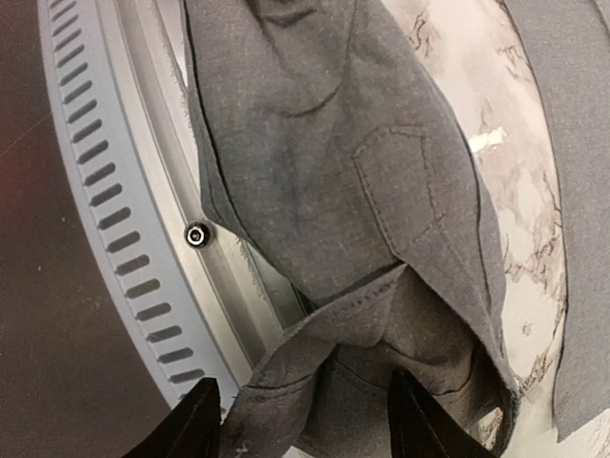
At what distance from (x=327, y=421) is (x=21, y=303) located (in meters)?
0.162

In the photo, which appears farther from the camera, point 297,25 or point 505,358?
point 505,358

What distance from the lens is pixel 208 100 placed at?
0.337ft

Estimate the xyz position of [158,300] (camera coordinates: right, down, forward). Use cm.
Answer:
(-5.8, 3.1, 12.7)

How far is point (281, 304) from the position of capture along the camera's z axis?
0.126m

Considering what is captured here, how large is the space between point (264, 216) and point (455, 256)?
0.197ft

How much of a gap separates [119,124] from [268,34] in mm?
72

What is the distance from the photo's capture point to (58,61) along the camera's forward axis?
0.119 m

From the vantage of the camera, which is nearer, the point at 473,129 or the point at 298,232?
the point at 298,232

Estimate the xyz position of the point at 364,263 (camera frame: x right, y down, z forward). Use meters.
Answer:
(0.020, 0.011, 0.094)

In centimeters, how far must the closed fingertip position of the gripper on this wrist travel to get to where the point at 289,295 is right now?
4.1

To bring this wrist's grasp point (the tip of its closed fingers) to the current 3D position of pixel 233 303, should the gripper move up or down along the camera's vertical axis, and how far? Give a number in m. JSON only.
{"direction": "up", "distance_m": 0.021}

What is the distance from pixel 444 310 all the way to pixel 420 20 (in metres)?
0.117

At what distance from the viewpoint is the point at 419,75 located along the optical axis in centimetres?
9.9

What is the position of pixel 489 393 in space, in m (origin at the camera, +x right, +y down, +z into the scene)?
(0.067, 0.058, 0.091)

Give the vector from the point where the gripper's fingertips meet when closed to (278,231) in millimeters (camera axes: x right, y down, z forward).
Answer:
(-7, -50, 6)

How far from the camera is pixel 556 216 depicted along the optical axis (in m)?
0.122

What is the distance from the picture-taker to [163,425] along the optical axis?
0.197 ft

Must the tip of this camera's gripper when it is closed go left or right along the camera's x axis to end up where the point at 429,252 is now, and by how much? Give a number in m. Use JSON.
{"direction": "right", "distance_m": 0.038}

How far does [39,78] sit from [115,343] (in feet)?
0.451

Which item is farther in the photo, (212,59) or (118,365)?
(118,365)

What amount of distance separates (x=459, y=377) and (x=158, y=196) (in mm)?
128

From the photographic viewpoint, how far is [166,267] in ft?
0.413

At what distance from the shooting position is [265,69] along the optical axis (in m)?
0.105

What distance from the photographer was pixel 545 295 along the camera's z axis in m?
0.125
